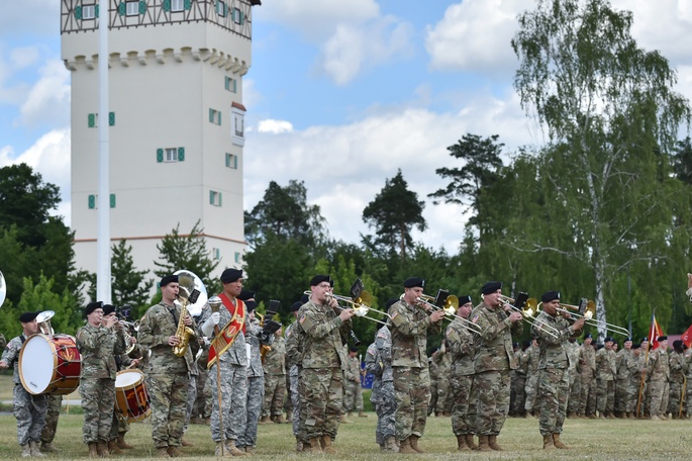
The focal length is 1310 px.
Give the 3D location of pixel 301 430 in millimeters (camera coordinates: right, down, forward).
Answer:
(-567, 2547, 16722)

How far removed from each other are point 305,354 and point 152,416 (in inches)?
79.2

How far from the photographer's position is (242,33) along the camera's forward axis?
7545cm

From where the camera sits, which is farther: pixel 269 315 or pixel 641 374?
pixel 641 374

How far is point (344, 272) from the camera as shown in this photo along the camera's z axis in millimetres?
67111

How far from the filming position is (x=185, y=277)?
19.1m

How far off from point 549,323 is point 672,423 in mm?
11603

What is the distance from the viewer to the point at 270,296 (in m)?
65.5

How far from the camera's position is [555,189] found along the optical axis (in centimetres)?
4777

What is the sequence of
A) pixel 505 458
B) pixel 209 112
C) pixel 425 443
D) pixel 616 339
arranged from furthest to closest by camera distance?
pixel 209 112
pixel 616 339
pixel 425 443
pixel 505 458

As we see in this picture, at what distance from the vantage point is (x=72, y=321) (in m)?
56.8

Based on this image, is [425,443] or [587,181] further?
[587,181]

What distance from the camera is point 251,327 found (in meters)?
18.2

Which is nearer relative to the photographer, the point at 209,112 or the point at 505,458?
the point at 505,458

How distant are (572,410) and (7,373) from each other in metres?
37.7

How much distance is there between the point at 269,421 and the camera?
27.3 metres

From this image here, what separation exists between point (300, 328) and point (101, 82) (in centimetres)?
2102

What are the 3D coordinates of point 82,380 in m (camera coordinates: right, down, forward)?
(-3.38, 1.92, 16.80)

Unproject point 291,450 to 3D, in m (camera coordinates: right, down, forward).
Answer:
(-0.71, 2.88, 17.15)

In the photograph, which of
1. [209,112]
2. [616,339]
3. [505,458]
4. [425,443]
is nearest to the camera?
[505,458]

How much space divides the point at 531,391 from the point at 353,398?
4.94 metres

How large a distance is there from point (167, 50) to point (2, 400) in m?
33.2

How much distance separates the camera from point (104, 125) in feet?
117
